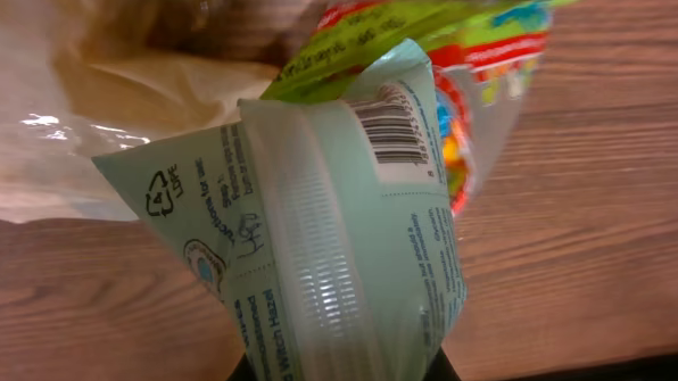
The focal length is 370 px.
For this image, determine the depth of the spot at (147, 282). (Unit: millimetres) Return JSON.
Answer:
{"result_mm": 232}
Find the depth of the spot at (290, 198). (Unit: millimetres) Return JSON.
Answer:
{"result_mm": 68}
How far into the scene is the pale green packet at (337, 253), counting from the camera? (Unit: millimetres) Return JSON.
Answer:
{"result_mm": 66}
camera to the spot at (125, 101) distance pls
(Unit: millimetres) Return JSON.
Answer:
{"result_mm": 153}
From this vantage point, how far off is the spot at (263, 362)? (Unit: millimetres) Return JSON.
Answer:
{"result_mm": 64}
